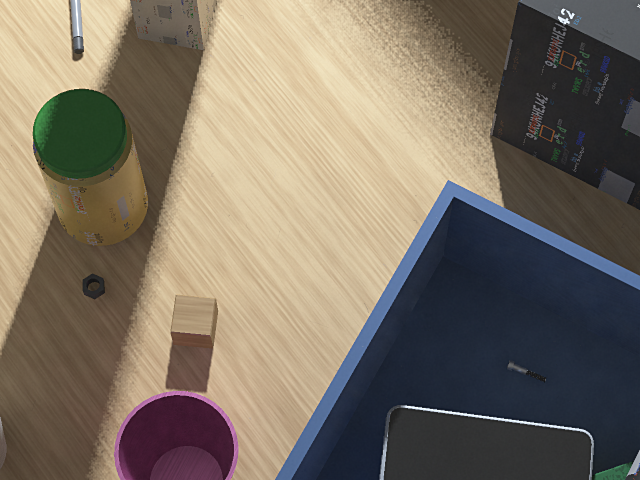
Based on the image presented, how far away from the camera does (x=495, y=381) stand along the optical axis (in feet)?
4.115

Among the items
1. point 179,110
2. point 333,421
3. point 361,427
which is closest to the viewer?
point 333,421

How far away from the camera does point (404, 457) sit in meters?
1.173

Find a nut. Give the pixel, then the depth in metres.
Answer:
[91, 280], 1.283 metres

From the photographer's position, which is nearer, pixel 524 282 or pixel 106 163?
pixel 106 163

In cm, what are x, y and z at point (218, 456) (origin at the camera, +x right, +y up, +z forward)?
(-7.4, -15.8, 122.0)

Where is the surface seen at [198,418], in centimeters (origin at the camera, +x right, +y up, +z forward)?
(-8.6, -12.7, 118.7)

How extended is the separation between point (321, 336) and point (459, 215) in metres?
0.149

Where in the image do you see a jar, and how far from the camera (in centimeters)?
(90, 166), 117.0 centimeters

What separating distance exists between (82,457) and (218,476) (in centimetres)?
10.2

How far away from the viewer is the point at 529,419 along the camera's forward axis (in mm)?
1243

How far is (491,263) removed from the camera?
125.4cm

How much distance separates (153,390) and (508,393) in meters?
0.266

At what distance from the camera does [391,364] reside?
1.259m

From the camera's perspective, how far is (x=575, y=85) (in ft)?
3.917

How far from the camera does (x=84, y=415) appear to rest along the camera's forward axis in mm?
1248

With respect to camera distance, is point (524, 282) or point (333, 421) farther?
point (524, 282)

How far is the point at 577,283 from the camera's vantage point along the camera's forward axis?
120.2 cm

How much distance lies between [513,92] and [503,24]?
0.136 m
